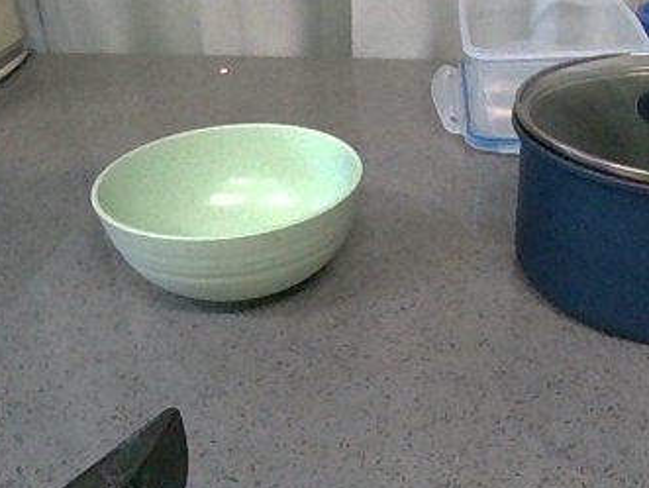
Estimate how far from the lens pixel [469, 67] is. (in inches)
That's 21 in.
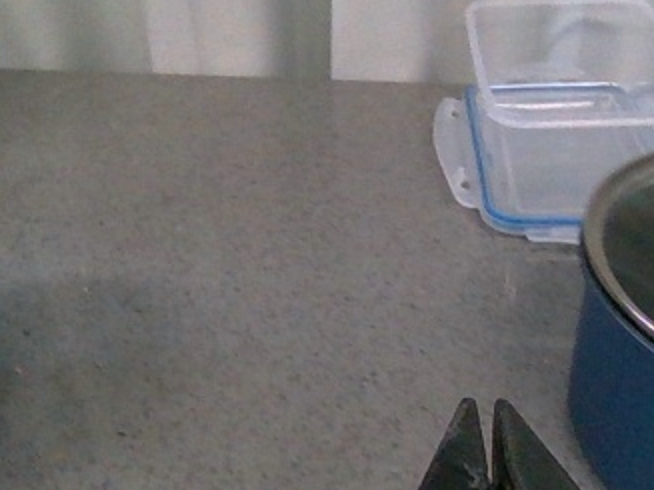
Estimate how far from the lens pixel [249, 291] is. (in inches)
That's 16 in.
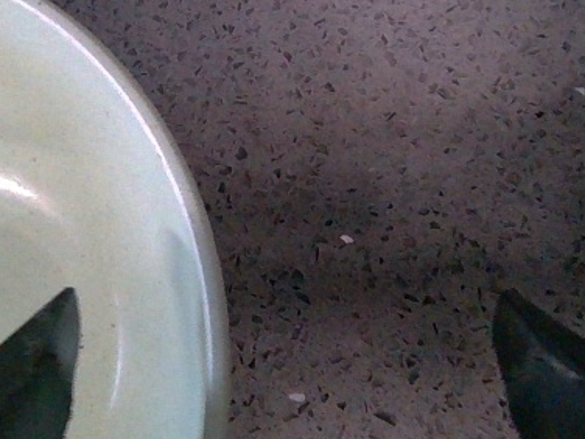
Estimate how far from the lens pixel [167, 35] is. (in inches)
That's 6 in.
